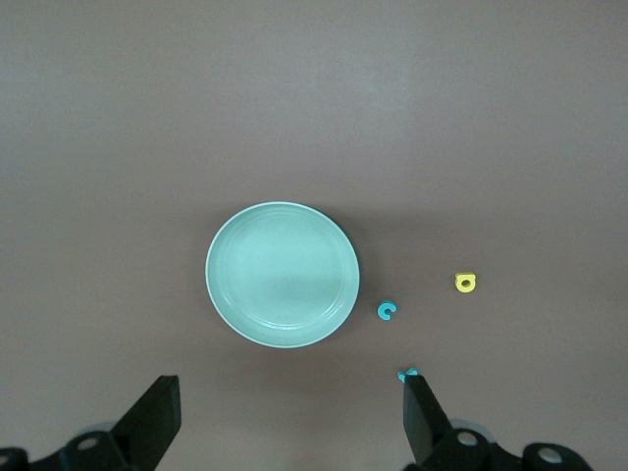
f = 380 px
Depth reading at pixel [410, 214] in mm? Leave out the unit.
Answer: 482
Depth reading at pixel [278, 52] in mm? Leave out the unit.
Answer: 443
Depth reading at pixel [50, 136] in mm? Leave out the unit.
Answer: 483
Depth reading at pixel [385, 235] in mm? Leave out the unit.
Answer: 491
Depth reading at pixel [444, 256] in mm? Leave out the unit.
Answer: 493
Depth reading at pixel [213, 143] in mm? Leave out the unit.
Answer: 474
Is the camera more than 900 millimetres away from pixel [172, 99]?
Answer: no
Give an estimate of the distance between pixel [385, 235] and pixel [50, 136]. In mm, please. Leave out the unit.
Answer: 447
